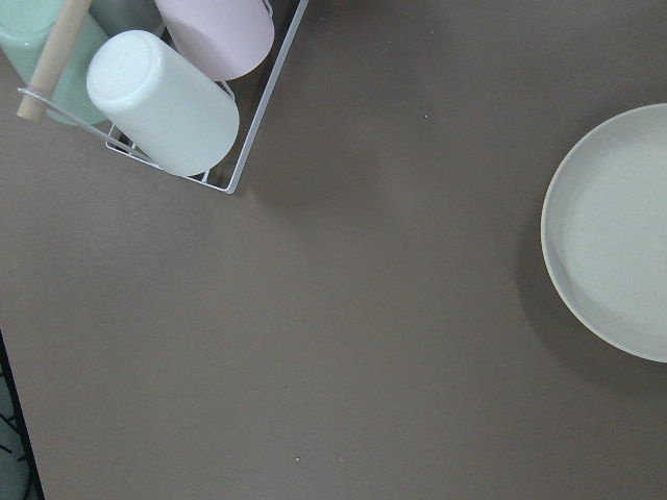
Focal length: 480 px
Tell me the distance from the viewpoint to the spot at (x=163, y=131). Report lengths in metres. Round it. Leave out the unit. 0.31
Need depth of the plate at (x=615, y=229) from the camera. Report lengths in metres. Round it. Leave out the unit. 0.39
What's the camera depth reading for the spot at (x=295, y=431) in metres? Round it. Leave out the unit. 0.42
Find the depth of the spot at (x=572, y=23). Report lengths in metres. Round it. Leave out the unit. 0.41
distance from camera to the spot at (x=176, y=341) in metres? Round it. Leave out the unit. 0.44
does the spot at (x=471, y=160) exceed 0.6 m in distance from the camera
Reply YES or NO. NO.
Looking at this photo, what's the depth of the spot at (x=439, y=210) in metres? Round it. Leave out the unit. 0.42
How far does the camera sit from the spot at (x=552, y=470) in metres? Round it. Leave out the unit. 0.39
